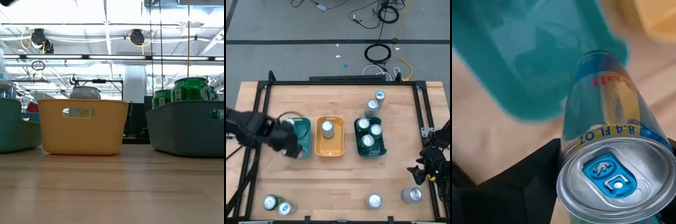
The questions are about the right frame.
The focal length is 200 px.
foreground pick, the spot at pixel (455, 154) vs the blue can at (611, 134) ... the blue can at (611, 134)
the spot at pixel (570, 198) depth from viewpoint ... 8.7 centimetres
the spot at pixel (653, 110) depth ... 31.2 centimetres
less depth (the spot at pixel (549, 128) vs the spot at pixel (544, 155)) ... the spot at pixel (544, 155)
